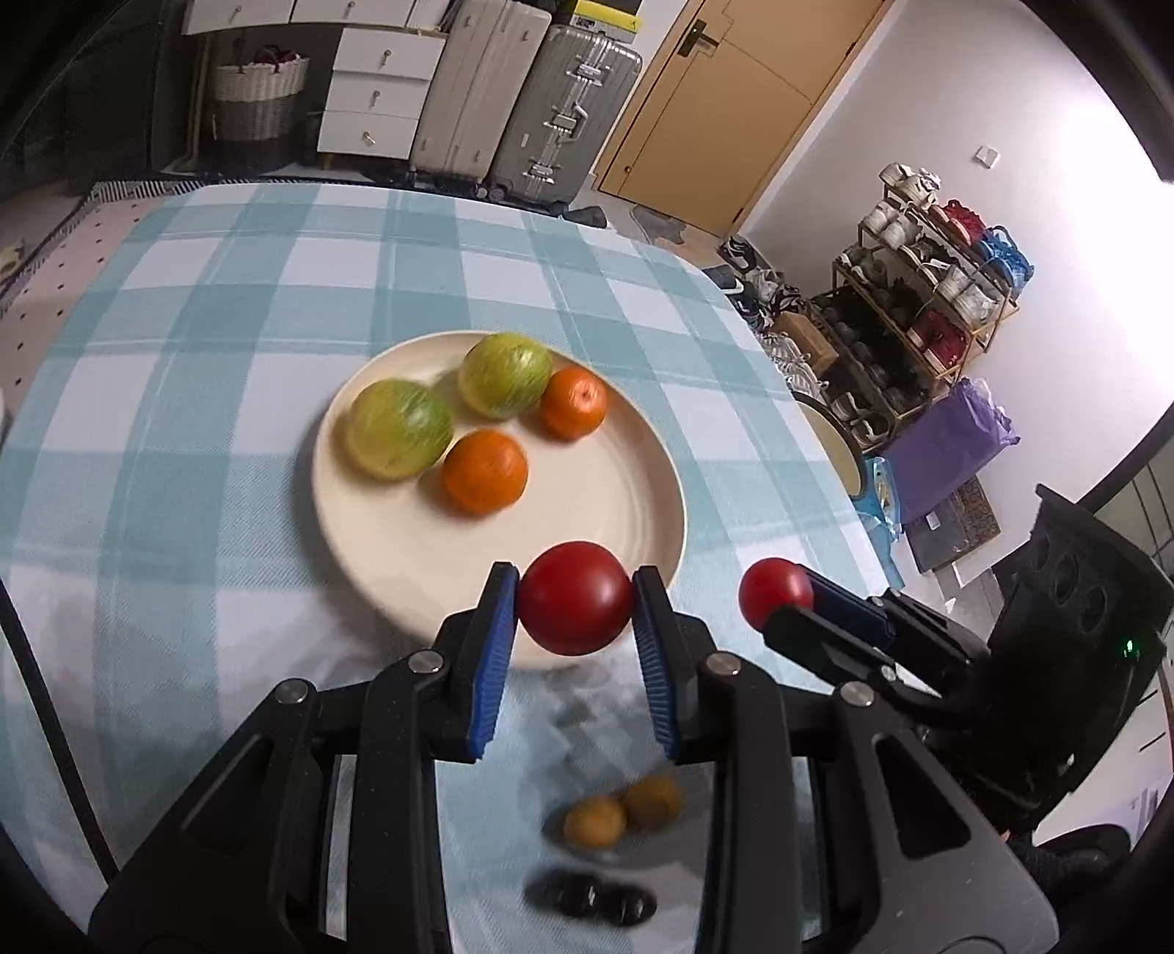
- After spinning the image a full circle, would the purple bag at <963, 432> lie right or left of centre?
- Right
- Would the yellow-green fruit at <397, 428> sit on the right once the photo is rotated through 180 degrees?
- Yes
